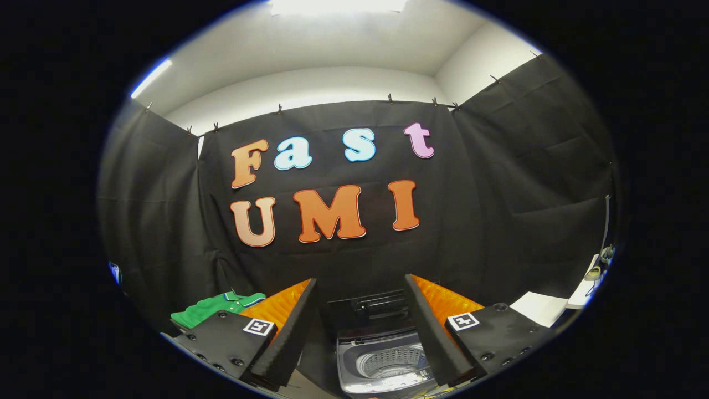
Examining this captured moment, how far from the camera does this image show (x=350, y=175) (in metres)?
1.056

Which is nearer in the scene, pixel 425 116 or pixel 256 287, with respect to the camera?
pixel 256 287

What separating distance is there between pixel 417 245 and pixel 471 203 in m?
0.526

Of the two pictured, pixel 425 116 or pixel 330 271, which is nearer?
pixel 330 271

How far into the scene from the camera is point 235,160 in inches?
40.80

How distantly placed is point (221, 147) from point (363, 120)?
1.128 meters

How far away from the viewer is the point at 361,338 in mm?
476

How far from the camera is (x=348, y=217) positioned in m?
1.009

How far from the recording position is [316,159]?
1.064 metres

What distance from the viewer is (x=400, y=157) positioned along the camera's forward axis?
3.605 ft

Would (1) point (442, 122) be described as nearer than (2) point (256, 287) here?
No

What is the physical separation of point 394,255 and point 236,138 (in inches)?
57.86

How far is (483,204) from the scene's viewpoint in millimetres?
1067

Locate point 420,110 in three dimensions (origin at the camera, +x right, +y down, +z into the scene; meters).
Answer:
(0.500, -0.894, 1.208)

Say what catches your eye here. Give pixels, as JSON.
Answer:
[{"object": "washing machine", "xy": [382, 360]}, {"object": "green shirt", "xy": [216, 308]}]

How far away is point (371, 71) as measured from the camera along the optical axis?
1.341 meters

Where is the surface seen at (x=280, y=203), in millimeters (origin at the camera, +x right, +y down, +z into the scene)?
(-464, -28, 1010)

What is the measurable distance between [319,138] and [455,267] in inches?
52.28
